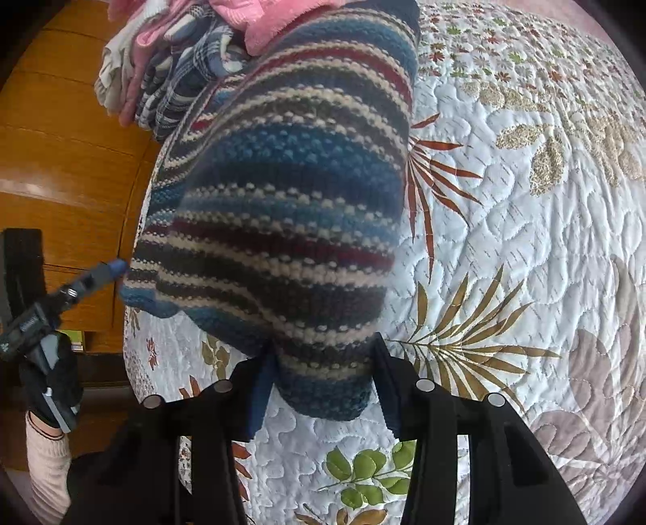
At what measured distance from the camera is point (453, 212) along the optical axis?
11.6 centimetres

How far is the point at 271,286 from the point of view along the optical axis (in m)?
0.097

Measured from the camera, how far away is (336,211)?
8.8 centimetres

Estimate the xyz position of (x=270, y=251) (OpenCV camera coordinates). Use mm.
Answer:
(-20, -9, 93)

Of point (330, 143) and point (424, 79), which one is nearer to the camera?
point (330, 143)

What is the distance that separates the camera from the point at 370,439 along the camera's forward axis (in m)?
0.127

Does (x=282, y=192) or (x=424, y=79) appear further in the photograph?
(x=424, y=79)

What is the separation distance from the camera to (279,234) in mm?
90

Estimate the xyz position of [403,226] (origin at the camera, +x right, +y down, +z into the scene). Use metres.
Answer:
(0.046, -0.027, 0.133)

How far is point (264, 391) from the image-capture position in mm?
92

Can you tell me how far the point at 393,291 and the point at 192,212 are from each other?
11.3 cm

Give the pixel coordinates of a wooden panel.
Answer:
[60, 141]

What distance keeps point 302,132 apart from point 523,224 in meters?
0.113

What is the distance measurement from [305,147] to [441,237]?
8.3cm

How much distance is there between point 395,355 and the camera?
12.4cm

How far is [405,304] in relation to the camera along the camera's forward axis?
12.6 cm

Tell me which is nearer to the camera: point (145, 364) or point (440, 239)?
point (440, 239)

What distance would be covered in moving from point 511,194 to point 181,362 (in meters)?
0.365
